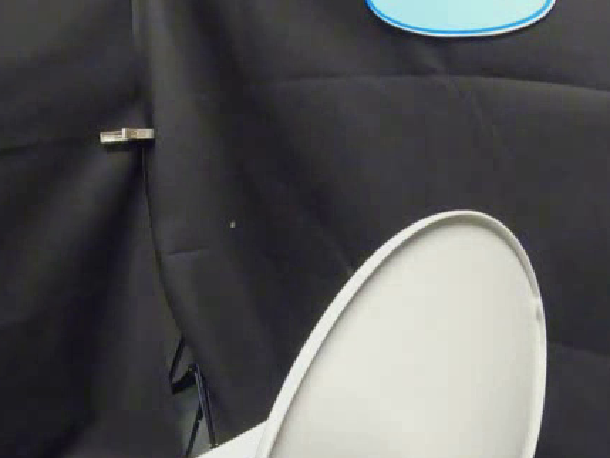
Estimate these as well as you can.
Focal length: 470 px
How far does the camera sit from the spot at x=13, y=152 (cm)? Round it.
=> 74
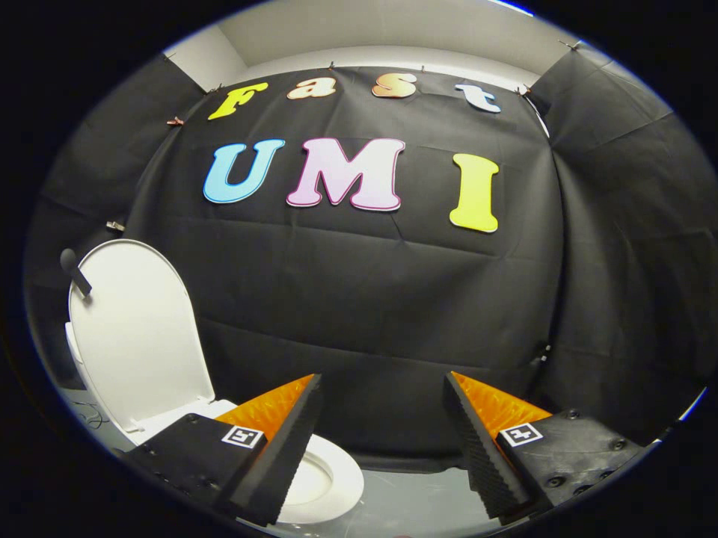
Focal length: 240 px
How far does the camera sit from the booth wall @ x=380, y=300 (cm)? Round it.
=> 68
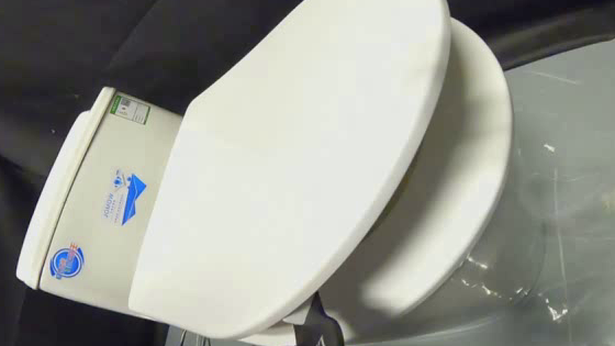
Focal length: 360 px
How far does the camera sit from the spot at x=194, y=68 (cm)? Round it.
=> 73
